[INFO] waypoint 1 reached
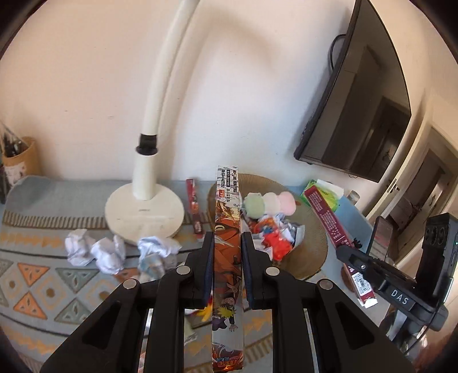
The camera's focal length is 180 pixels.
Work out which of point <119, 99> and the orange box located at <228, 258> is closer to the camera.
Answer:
The orange box located at <228, 258>.
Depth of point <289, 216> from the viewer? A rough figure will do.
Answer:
Approx. 41 cm.
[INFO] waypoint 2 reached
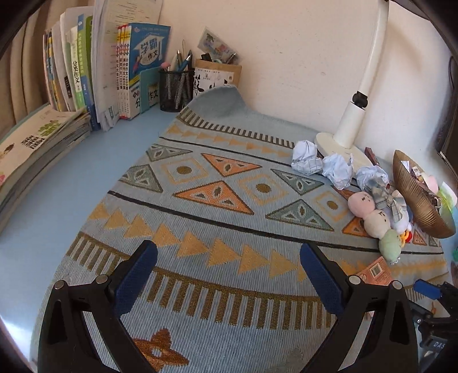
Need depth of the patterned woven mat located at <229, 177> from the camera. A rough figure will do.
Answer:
Approx. 21 cm.
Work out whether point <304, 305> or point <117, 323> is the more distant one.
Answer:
Point <304, 305>.
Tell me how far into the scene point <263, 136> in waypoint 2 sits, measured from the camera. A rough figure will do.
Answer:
Approx. 31 cm.
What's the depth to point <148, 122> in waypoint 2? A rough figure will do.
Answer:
Approx. 30 cm.
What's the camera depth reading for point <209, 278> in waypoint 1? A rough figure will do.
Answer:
Approx. 7 cm.
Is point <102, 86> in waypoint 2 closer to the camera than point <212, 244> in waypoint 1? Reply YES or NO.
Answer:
NO.
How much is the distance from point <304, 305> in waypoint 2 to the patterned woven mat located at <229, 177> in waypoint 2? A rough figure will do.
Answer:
Approx. 16 cm.
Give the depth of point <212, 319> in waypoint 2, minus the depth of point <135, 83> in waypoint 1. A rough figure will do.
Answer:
-13 cm.
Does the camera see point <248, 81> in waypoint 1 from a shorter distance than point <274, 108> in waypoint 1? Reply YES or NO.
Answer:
YES.
